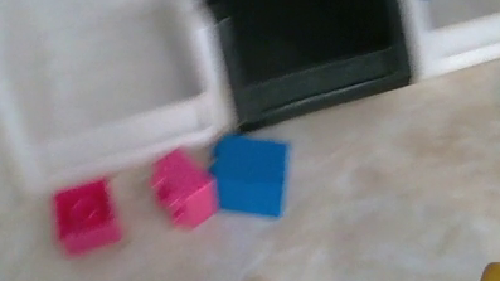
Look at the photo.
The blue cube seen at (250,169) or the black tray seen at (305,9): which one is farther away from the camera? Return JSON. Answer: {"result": "black tray"}
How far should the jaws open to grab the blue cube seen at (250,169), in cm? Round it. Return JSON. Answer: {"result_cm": 4}
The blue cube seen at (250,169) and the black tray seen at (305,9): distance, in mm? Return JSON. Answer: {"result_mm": 185}
